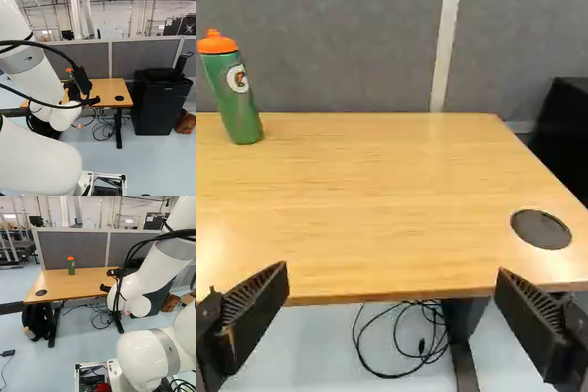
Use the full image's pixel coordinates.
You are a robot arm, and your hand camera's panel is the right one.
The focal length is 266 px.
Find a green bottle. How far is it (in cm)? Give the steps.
Pixel: (236, 97)
Edges: (214, 92), (248, 80)
Span in the image = √((248 - 214)² + (92 - 80)²) = 36 px
Physical span ≈ 7.0 cm
Distance from the camera = focal length · physical span / span in the image = 266 · 7.0 / 36 = 51.7 cm
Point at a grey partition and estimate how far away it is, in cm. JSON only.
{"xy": [325, 24], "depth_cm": 66.9}
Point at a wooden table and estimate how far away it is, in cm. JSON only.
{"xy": [358, 179], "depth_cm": 52.6}
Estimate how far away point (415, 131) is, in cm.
70.5
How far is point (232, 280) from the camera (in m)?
0.349
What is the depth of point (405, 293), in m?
0.345
